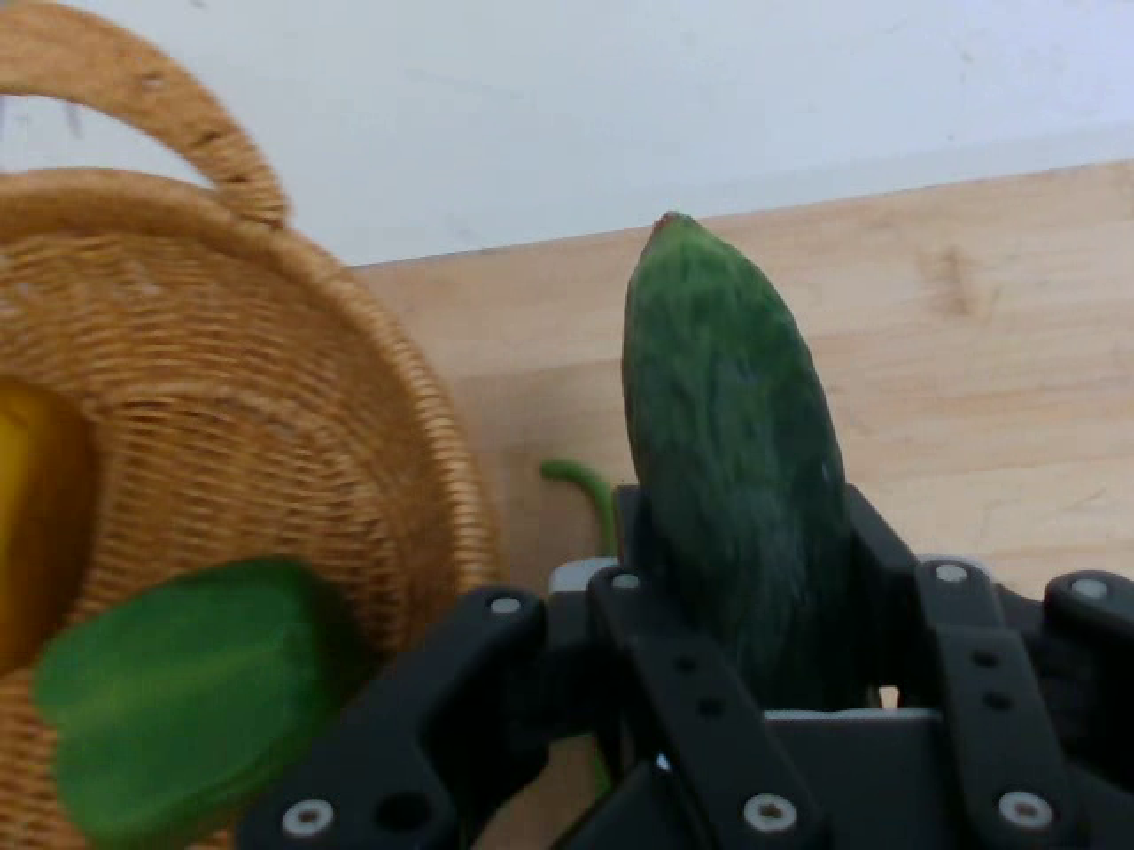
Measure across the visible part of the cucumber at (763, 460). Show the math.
Real size ≈ 3.1 cm
Endpoints: (641, 489), (836, 443)
Size in pixels = √((836 - 641)² + (489 - 443)²) = 200 px
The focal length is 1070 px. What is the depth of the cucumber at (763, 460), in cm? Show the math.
Distance from the camera = focal length × real size / size in pixels = 1070 × 3.1 / 200 = 16.6 cm
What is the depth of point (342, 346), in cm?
31.2
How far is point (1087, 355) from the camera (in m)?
0.313
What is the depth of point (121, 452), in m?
0.348
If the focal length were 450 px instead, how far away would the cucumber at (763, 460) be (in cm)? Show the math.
Distance from the camera = focal length × real size / size in pixels = 450 × 3.1 / 200 = 7.0 cm
